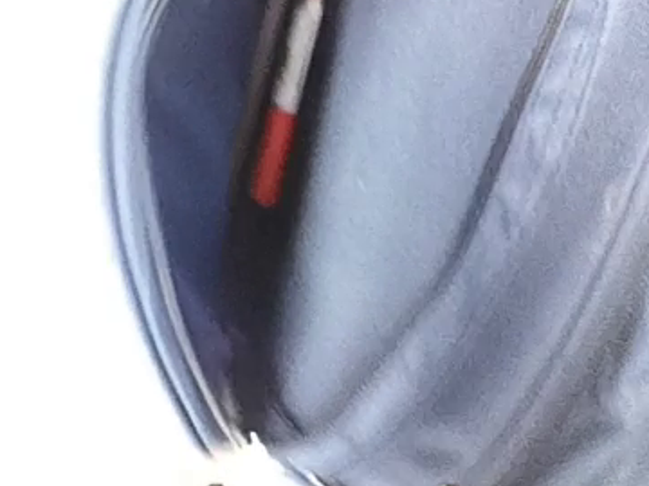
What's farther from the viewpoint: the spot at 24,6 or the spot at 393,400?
The spot at 24,6.
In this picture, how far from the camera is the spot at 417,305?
15.3 cm.
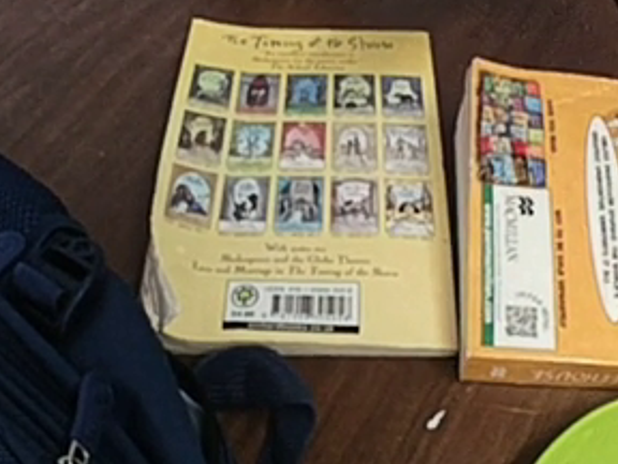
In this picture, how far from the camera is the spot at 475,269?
26.6 cm.
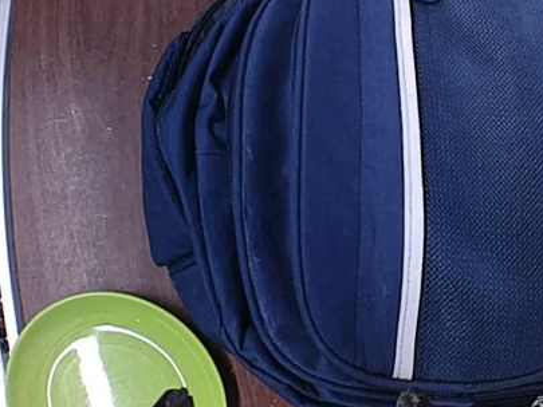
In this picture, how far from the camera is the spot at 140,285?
29.7 cm.
